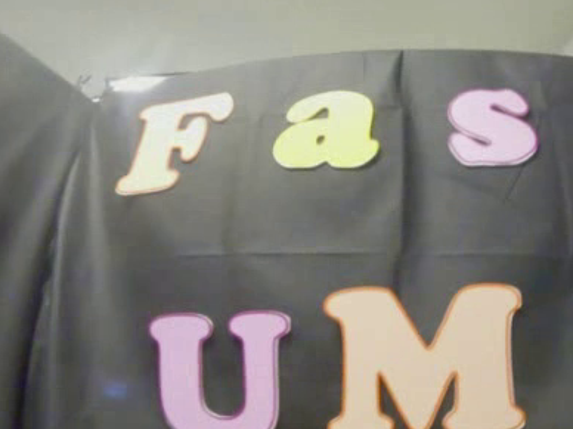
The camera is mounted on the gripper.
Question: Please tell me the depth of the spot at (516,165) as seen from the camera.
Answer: ~0.955 m

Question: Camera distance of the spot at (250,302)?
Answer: ~0.969 m

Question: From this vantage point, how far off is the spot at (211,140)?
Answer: ~1.198 m

